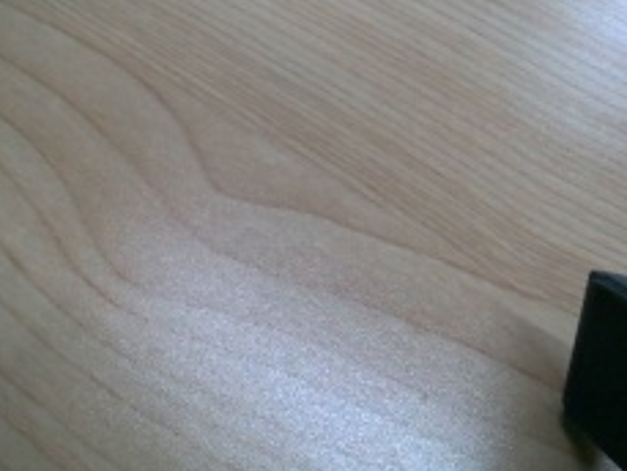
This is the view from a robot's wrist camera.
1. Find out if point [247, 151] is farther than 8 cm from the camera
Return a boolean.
True
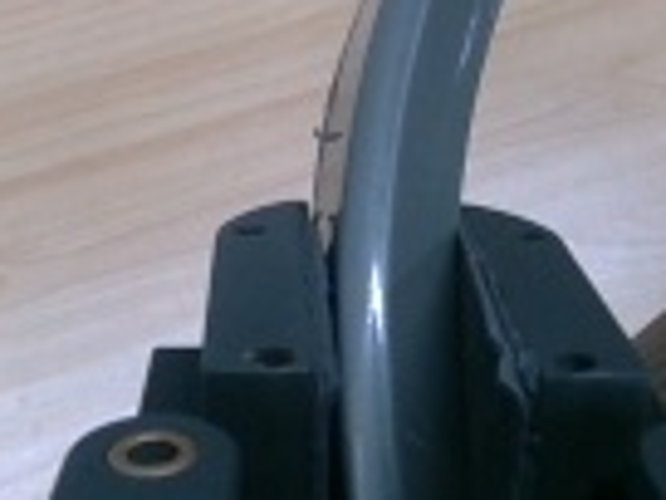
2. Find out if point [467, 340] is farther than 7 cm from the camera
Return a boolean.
True
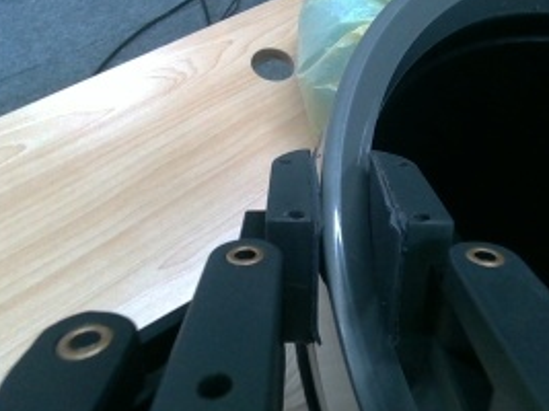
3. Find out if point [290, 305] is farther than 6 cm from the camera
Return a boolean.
True
